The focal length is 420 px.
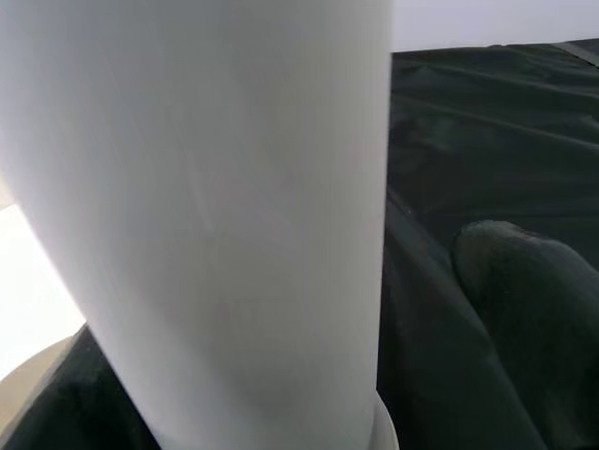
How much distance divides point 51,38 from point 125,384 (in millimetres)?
50

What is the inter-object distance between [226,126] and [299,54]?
0.039 ft

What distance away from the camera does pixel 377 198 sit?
0.228 feet

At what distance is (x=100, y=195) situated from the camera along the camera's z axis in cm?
5.0

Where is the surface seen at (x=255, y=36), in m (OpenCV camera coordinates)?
(-0.005, -0.021, 0.045)

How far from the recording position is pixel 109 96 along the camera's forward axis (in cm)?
4.4

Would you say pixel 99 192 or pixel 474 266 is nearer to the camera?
pixel 99 192

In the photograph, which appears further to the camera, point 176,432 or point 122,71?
point 176,432

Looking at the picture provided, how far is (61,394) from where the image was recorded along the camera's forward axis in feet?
0.203

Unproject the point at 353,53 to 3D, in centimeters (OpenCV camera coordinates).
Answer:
(0.7, -2.2, 5.3)

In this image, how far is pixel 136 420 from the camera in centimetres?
6.7

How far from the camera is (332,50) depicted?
0.050 m

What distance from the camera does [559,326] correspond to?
6.7 centimetres

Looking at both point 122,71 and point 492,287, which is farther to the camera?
point 492,287

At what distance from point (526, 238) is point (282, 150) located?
0.057 m

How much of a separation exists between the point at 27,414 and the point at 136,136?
0.149 feet

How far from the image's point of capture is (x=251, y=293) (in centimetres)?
6.2

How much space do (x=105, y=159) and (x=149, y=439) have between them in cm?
4.8

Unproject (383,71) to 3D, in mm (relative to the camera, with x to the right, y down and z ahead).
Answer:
(13, -23, 62)

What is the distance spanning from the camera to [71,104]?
1.72 inches
